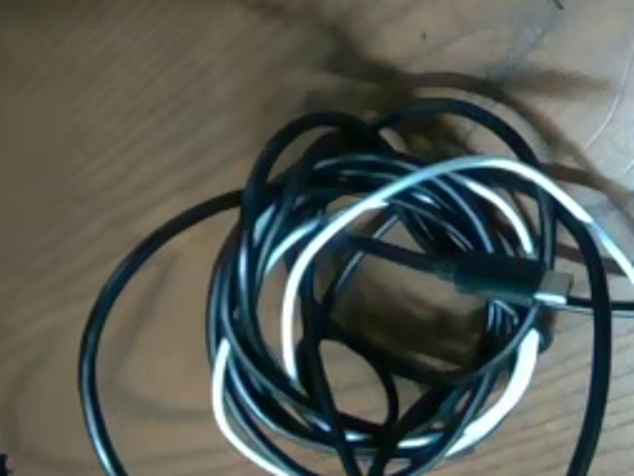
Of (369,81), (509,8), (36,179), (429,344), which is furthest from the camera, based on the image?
(36,179)

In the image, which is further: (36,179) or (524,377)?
(36,179)

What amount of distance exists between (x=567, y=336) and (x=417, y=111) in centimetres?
8.6

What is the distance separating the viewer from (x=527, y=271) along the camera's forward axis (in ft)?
0.732

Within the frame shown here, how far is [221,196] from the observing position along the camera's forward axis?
0.301 m

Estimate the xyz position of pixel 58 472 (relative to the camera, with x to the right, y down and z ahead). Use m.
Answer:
(-0.138, 0.125, 0.466)

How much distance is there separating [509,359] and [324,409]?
2.32 inches

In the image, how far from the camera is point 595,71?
210 mm

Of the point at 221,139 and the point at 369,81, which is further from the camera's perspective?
the point at 221,139

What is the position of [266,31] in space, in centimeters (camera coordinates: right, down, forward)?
(-1.6, -6.7, 25.8)

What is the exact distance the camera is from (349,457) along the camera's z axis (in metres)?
0.255

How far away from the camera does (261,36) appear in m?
0.260

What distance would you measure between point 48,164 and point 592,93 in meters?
0.227

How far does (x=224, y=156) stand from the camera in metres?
0.293

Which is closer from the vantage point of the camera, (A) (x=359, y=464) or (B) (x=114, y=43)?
(A) (x=359, y=464)

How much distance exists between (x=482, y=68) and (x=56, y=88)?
177mm

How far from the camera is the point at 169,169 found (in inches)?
12.21

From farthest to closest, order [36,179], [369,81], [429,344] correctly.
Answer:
[36,179] → [429,344] → [369,81]

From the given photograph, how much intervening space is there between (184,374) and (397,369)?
11.4cm

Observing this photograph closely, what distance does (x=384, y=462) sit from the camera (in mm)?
264

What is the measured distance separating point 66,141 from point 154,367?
0.109 metres

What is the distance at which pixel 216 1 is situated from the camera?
26.2cm

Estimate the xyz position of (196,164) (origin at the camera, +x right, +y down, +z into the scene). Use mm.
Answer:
(-43, -28, 302)
